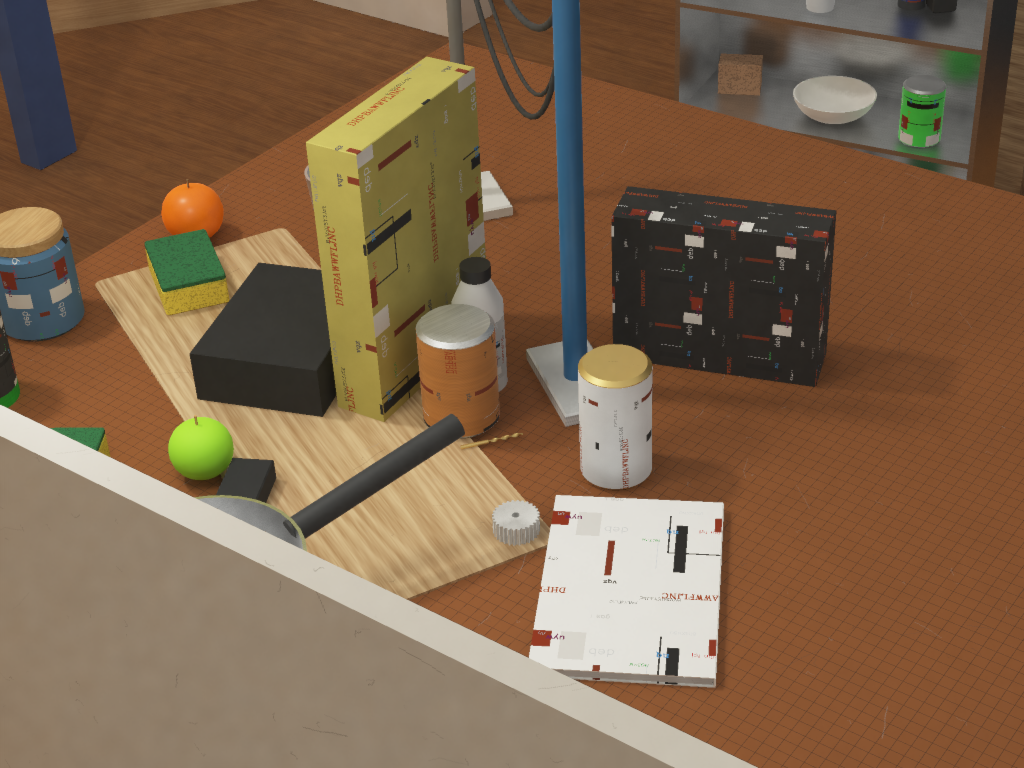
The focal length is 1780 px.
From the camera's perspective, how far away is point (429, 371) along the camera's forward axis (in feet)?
5.44

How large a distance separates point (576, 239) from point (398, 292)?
17.6cm

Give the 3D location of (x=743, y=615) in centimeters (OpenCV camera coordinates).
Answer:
(19.3, 19.3, 148.5)

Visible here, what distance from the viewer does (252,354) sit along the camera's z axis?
172.8 cm

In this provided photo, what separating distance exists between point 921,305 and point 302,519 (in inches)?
29.20

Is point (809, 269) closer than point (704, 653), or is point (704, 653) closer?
point (704, 653)

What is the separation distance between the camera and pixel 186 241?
1.95 meters

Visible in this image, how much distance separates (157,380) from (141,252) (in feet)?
0.86

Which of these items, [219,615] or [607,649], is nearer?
[219,615]

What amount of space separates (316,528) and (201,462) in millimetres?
207

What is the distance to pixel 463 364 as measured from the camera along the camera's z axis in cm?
164.3

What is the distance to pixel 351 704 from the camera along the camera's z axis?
91.1 centimetres

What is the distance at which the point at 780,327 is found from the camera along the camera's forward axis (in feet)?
5.63

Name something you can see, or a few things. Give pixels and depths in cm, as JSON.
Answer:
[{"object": "box", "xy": [269, 345], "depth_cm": 174.0}]

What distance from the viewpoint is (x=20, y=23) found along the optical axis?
3.96 meters

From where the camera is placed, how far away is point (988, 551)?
1.54m

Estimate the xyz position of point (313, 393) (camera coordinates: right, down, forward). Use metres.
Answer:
(-0.192, 0.009, 1.720)

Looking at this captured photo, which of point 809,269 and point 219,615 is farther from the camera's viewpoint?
point 809,269
